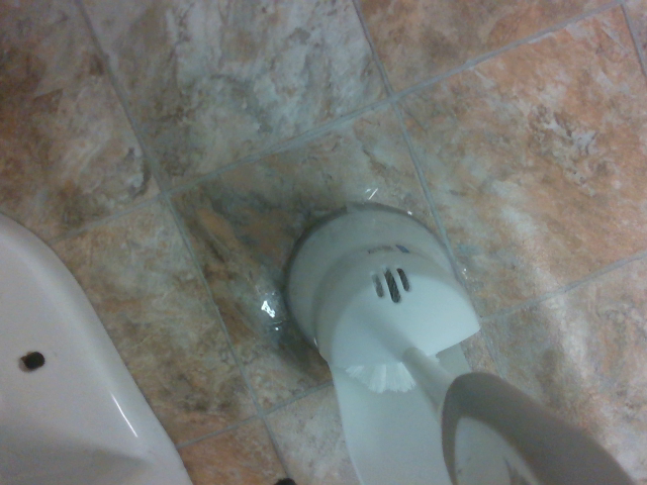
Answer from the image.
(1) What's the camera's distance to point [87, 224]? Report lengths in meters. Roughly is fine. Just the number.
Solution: 0.37
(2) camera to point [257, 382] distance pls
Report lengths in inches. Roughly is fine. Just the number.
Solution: 16
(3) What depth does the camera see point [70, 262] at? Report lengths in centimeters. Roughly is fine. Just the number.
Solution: 38
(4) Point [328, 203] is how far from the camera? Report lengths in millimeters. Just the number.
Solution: 382
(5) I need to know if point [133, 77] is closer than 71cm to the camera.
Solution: Yes
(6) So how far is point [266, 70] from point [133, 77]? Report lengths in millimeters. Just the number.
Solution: 78
